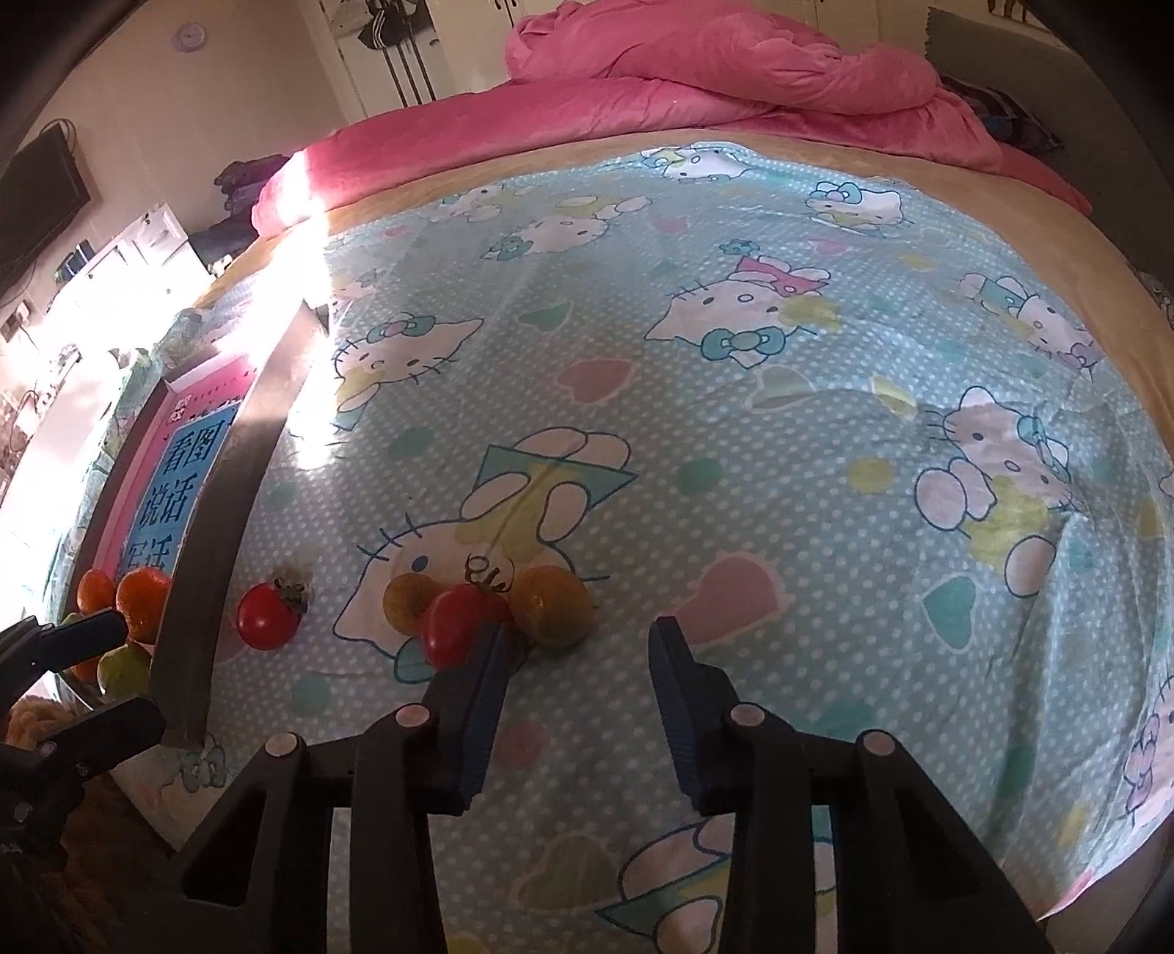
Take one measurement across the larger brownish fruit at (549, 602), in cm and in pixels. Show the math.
Real span ≈ 2.8 cm
Edges: (532, 567), (572, 647)
Span in pixels = √((572 - 532)² + (647 - 567)²) = 89 px
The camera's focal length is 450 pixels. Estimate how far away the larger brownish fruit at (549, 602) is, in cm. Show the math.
Depth = focal length · real span / span in pixels = 450 · 2.8 / 89 = 14.2 cm
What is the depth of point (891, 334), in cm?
18.1
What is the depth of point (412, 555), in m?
0.171
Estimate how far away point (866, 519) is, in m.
0.133
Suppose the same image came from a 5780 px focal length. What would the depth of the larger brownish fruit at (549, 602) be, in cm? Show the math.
Depth = focal length · real span / span in pixels = 5780 · 2.8 / 89 = 181.8 cm
